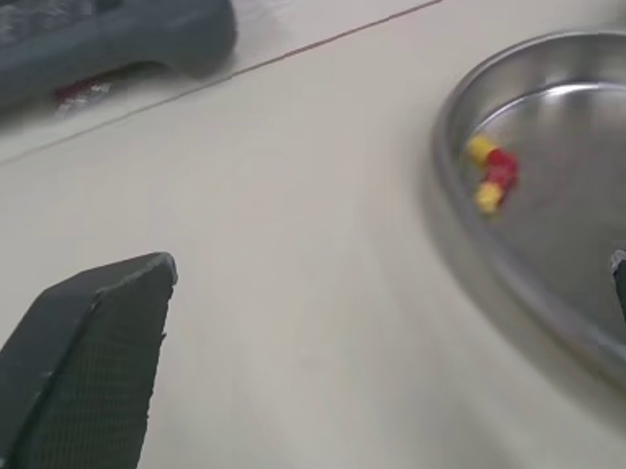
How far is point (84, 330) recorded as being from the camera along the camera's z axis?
71 mm

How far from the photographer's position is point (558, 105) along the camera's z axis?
24.0 cm

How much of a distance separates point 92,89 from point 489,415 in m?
0.24

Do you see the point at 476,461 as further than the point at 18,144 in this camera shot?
No

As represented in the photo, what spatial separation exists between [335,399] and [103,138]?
0.17m

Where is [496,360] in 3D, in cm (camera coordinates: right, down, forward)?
(4.8, 3.3, 16.9)

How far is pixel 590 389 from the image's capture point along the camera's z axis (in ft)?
0.52

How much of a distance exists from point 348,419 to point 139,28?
194 mm

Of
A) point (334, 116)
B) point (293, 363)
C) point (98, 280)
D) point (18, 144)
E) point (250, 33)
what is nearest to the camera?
point (98, 280)

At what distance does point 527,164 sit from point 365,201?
60 millimetres

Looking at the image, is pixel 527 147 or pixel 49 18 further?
pixel 49 18

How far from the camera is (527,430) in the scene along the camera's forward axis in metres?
0.15

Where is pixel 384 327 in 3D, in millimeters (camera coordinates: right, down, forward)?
(21, 26, 183)

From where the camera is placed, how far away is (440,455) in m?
0.15

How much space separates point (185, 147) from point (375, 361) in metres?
0.14

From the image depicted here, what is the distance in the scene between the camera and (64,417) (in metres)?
0.07

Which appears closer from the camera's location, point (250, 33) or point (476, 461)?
point (476, 461)

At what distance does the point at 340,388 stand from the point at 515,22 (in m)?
0.20

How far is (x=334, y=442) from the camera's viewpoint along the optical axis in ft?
0.53

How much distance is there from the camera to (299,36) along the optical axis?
315mm

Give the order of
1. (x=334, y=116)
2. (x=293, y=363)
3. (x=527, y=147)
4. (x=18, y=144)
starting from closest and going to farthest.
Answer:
(x=293, y=363), (x=527, y=147), (x=334, y=116), (x=18, y=144)

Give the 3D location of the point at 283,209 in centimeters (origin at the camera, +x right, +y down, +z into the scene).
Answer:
(-1.0, -0.9, 22.7)

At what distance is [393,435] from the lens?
160 millimetres
